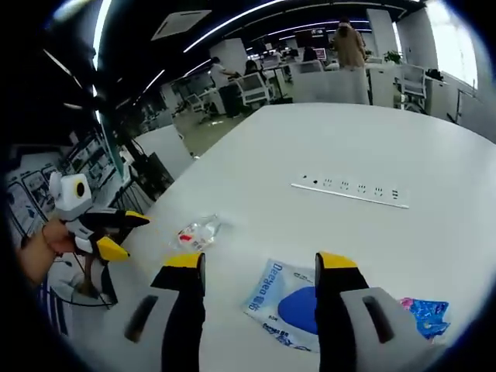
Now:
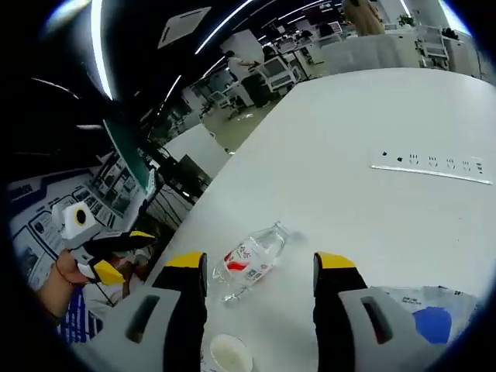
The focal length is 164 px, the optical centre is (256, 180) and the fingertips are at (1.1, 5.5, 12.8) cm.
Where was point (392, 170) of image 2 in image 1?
[306, 189]
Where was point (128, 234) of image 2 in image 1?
[123, 213]
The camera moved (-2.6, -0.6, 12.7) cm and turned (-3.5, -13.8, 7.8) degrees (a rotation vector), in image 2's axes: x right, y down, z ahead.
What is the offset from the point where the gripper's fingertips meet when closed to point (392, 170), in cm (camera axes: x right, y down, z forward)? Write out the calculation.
In image 1: (306, 189)
Lens distortion: too large to triangulate
Depth by eye ≈ 20.2 cm
Right of the camera ≈ 22.6 cm
Down from the camera ≈ -1.6 cm
Offset = (right, down, depth) - fingertips = (22.6, -1.6, 20.2) - (1.1, 5.5, 12.8) = (21.5, -7.1, 7.4) cm
Between the fingers? no
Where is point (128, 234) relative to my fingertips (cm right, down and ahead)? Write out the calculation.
In image 1: (123, 213)
Lens distortion: too large to triangulate
Depth by eye ≈ 19.5 cm
Right of the camera ≈ -21.0 cm
Down from the camera ≈ 8.8 cm
Offset = (right, down, depth) - fingertips = (-21.0, 8.8, 19.5) - (1.1, 5.5, 12.8) = (-22.1, 3.3, 6.7) cm
Between the fingers? no
